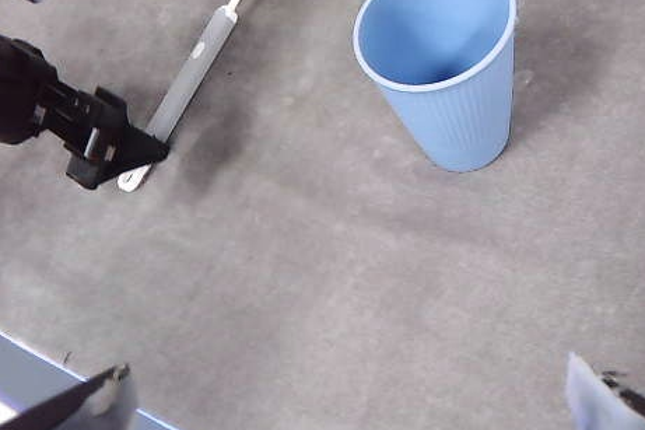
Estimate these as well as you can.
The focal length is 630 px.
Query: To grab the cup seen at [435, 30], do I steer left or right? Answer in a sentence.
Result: Relative to the end effector, the cup seen at [435, 30] falls on the right.
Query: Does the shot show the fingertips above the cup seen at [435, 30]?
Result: No.
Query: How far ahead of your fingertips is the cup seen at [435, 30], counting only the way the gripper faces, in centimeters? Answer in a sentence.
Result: Looking down the gripper's axis, the fingertips are behind the cup seen at [435, 30] by 28 centimeters.
